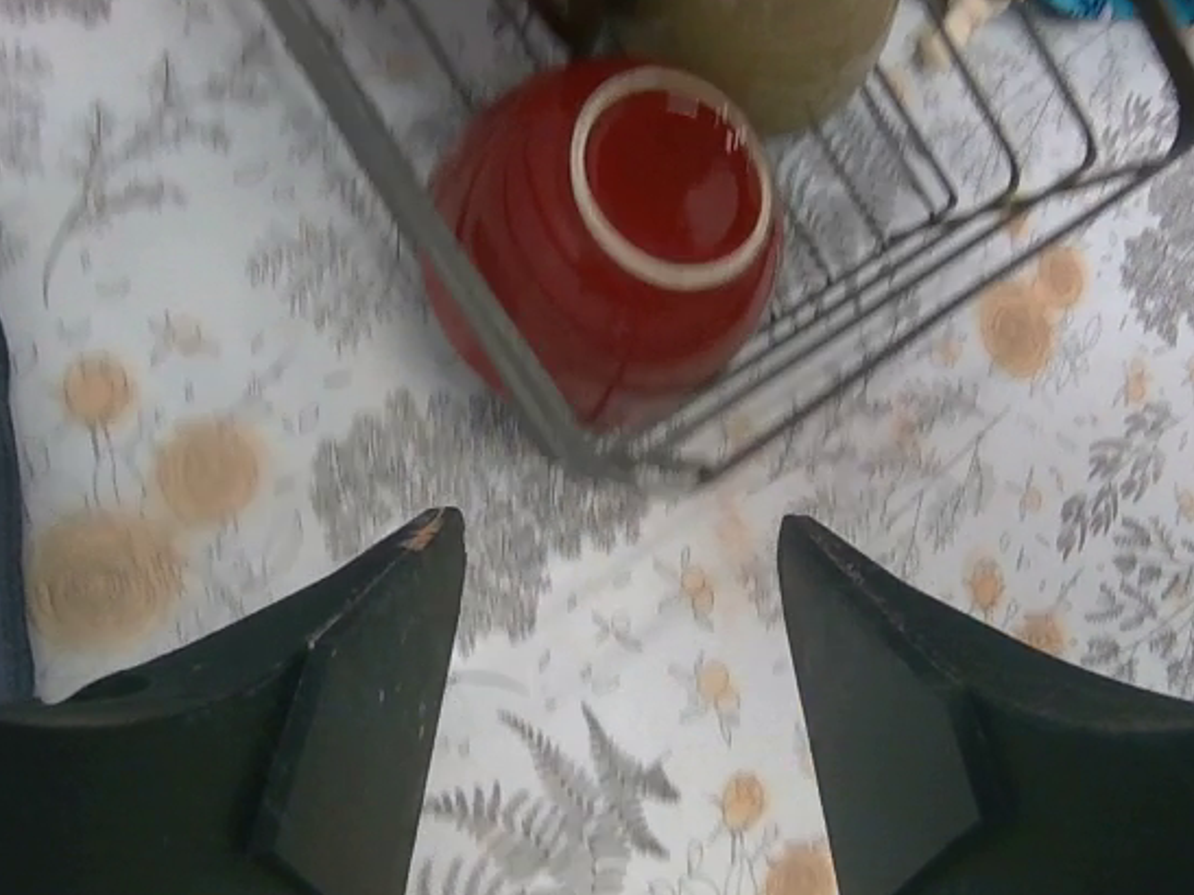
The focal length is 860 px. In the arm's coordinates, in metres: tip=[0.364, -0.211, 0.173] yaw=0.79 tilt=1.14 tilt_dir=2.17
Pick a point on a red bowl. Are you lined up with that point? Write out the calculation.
Red bowl: pixel (607, 197)
Where the gripper would land, going straight down: (456, 573)
Offset right in the picture ≈ 0.016 m
Offset up in the picture ≈ 0.090 m
Picture right, in the arm's axes = (cos(yaw), sin(yaw)) = (cos(0.79), sin(0.79)) = (0.704, 0.710)
Picture up, in the arm's axes = (-sin(yaw), cos(yaw)) = (-0.710, 0.704)
Move = offset right × picture right + offset up × picture up = 0.016 × (0.704, 0.710) + 0.090 × (-0.710, 0.704) = (-0.053, 0.075) m
Target = tip + move = (0.364, -0.211) + (-0.053, 0.075) = (0.311, -0.136) m
Length of the move = √((-0.053)² + 0.075²) = 0.092 m
Lined up (within 0.02 m)? 0.092 ≥ 0.02, so no
